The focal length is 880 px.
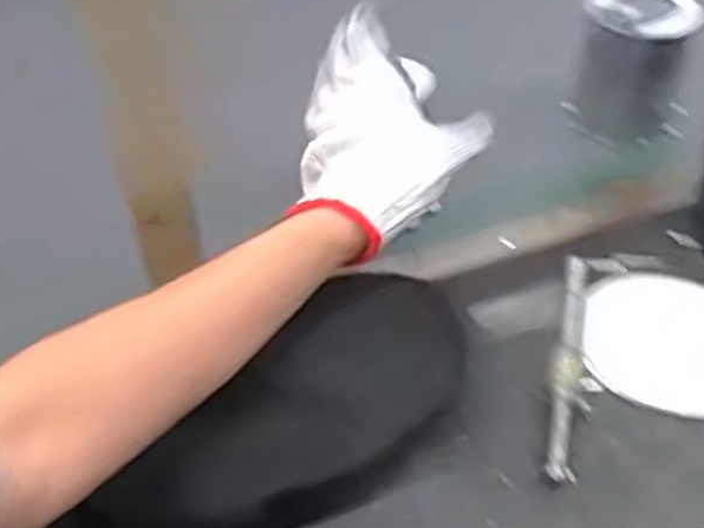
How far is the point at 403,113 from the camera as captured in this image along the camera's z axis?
55.2 centimetres

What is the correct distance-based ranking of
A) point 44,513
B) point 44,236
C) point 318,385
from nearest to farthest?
point 44,513 → point 318,385 → point 44,236

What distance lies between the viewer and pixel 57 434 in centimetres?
41.6

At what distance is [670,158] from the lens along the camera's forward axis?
2.714ft

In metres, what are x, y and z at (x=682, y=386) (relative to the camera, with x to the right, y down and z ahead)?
(0.222, 0.083, 0.610)

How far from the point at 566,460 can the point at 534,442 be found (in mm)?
29

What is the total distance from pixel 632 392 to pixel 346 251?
0.763 feet

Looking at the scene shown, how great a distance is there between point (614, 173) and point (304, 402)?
43.7 cm

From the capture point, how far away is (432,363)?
60.2 cm

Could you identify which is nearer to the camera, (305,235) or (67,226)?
(305,235)

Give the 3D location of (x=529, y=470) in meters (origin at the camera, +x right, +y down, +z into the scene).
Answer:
(0.114, 0.133, 0.574)

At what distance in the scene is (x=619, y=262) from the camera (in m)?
0.701

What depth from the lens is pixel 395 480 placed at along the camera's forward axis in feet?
1.842

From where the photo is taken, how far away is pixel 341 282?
59.9 centimetres

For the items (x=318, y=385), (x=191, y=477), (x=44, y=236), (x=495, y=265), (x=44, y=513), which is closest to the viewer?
(x=44, y=513)

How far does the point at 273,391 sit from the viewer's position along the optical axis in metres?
0.549

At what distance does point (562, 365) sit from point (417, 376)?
0.098 m

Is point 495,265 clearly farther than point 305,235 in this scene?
Yes

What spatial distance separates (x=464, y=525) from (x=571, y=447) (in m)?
0.091

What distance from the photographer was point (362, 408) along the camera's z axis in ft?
1.862

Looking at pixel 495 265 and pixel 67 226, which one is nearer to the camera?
pixel 495 265

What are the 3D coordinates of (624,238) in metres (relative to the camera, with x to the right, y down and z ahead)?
(0.219, -0.021, 0.727)

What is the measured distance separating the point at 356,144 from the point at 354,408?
16.8 cm
